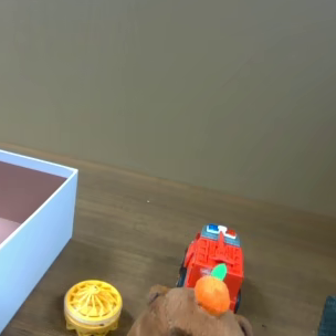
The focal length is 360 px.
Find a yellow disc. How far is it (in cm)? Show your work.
Location: (92, 306)
Endpoints: (64, 309), (121, 309)
Size in the image = 121 - 64 = 57 px
Real size ≈ 4.8 cm
Depth = focal length * real size / size in the image = 360 * 4.8 / 57 = 30.3 cm
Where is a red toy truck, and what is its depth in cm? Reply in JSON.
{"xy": [216, 260], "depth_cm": 33.0}
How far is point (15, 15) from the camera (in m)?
0.572
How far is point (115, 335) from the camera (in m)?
0.317
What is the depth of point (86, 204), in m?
0.512
